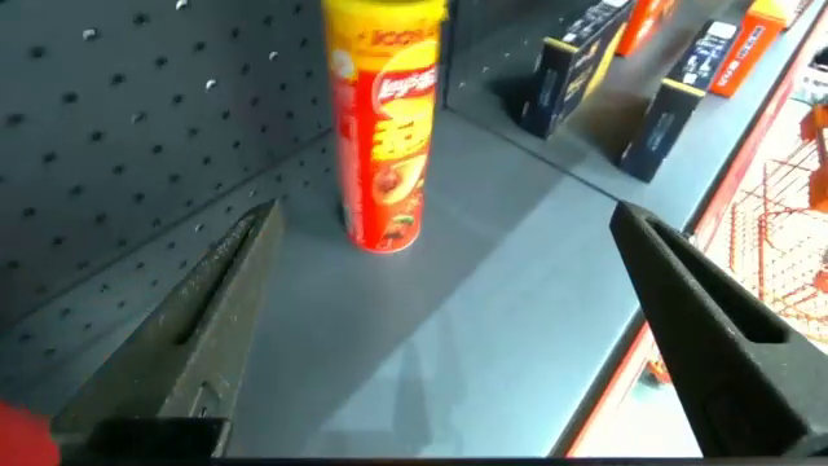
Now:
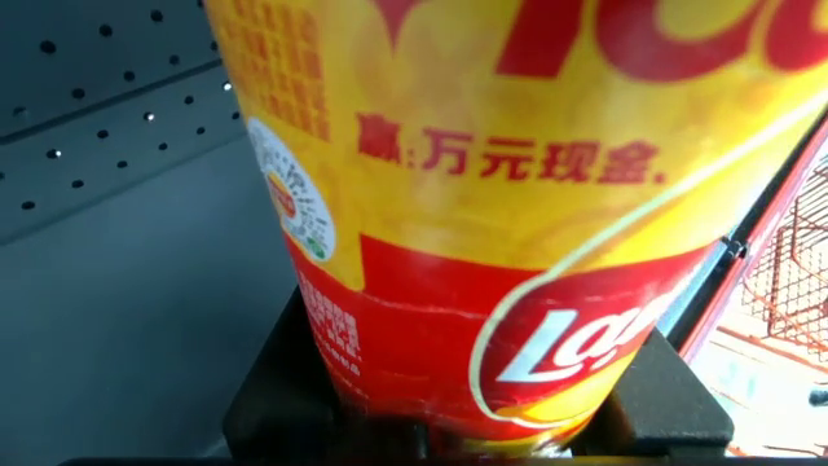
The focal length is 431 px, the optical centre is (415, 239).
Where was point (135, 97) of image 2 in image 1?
[249, 184]
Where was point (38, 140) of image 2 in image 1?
[199, 222]
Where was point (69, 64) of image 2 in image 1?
[217, 170]
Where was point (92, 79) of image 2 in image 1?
[227, 177]
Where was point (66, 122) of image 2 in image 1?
[213, 207]
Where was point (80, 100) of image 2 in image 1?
[220, 191]
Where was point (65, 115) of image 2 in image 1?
[212, 203]
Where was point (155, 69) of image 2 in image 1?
[261, 163]
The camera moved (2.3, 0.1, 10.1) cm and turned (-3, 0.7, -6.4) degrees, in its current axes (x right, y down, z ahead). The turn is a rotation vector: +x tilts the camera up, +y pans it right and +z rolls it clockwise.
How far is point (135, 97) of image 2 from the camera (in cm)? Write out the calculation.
Match in image 1: (249, 184)
Lens distortion: small
Without the rotation = (249, 184) rotated by (3, -0.7, 6.4) degrees = (250, 142)
Shift in x = 250 - 135 = 115 px
Pixels from centre = 250 - 415 = -165 px
Depth = (focal length * move right - pixels from centre * move ahead) / shift = (431 * 2.3 - (-165) * 10.1) / 115 = (991.3 - (-1666.5)) / 115 = 2657.8 / 115 = 23.1 cm
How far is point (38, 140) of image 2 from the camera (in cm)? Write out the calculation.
Match in image 1: (199, 222)
Lens distortion: small
Without the rotation = (199, 222) rotated by (3, -0.7, 6.4) degrees = (196, 175)
Shift in x = 196 - 38 = 158 px
Pixels from centre = 196 - 415 = -219 px
Depth = (focal length * move right - pixels from centre * move ahead) / shift = (431 * 2.3 - (-219) * 10.1) / 158 = (991.3 - (-2211.9)) / 158 = 3203.2 / 158 = 20.3 cm
